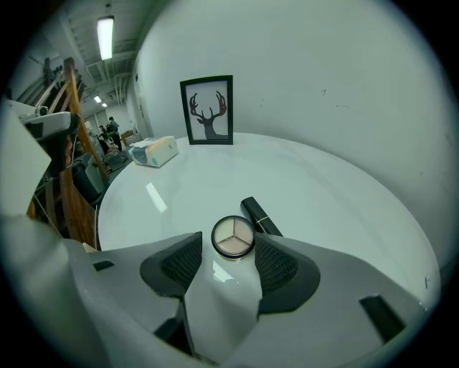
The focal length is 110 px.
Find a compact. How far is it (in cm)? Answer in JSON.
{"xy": [233, 237], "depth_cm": 9.7}
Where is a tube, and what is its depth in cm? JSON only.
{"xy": [259, 216], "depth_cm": 12.4}
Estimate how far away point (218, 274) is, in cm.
9.1
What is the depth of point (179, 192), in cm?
18.2
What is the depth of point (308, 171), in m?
0.232
